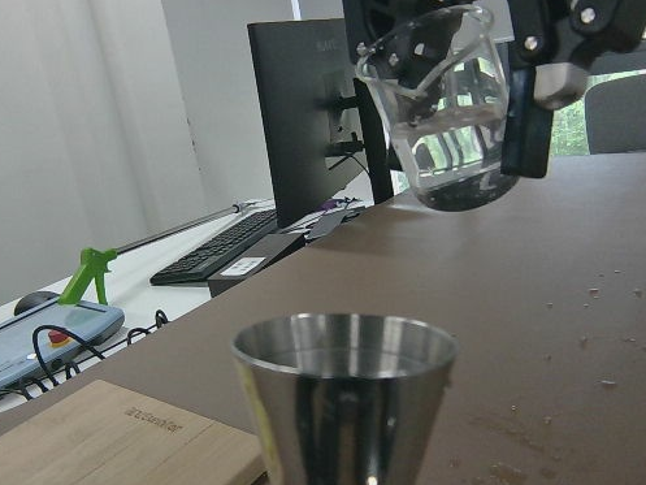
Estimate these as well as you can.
**Question:** Of point <61, 24> and point <99, 380>, which sits deeper in the scene?
**Answer:** Point <61, 24>, I'd say.

**Question:** What's the camera depth reading for point <92, 31> in centimeters?
**Answer:** It's roughly 243.0 cm from the lens.

**Question:** Point <141, 24> further away than point <608, 44>? Reply YES or NO.
**Answer:** YES

**Question:** Determine the distance from point <141, 24> to point <99, 380>. Report lengths in centimeters.
**Answer:** Straight line: 205.1 cm.

